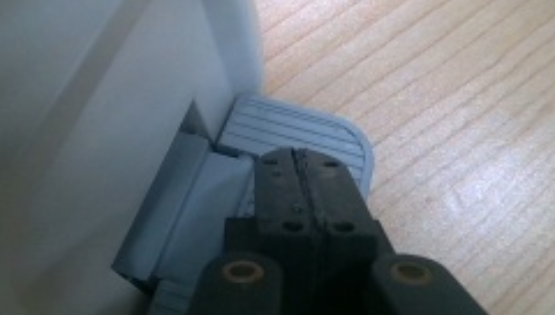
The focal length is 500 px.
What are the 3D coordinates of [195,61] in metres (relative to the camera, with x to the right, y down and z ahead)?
(-0.017, -0.020, 0.105)

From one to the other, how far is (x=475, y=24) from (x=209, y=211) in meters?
0.100

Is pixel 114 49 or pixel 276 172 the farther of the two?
pixel 276 172

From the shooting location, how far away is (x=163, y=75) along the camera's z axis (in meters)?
0.081

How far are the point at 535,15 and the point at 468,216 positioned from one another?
0.222 feet

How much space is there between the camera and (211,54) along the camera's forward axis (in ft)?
0.363

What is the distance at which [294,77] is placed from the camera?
14.9 cm

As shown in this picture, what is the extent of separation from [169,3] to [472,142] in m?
0.087

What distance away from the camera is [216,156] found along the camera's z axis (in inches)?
4.16

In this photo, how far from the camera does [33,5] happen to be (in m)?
0.056

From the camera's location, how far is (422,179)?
0.419 ft

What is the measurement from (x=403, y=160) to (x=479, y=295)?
0.037 m

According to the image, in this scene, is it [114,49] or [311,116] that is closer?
[114,49]

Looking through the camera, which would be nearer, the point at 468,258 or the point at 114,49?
the point at 114,49

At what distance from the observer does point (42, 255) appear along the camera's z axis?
0.062 m

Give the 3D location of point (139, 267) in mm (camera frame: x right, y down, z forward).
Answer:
(-26, 20, 91)

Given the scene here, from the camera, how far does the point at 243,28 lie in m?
0.114

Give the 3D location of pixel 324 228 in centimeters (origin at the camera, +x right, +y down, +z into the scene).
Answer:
(0.7, 1.1, 7.6)

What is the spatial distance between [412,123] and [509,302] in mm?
50

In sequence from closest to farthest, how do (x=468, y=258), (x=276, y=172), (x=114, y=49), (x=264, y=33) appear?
(x=114, y=49) → (x=276, y=172) → (x=468, y=258) → (x=264, y=33)

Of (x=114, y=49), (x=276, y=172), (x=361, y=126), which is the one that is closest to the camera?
(x=114, y=49)

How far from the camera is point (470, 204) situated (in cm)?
12.3
